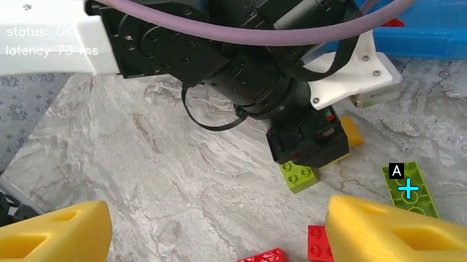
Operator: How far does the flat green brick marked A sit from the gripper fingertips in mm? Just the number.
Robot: 273
